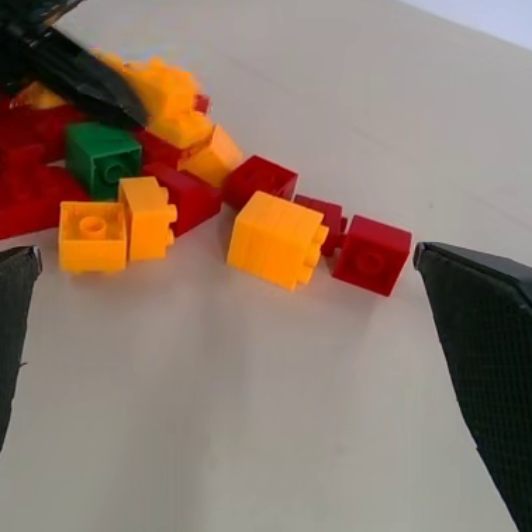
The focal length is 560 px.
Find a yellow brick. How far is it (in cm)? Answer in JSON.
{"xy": [92, 225], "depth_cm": 26.5}
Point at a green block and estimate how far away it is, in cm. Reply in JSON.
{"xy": [102, 152], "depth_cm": 29.2}
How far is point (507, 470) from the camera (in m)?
0.07
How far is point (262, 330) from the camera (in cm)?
24.9
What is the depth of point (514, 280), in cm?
7.5
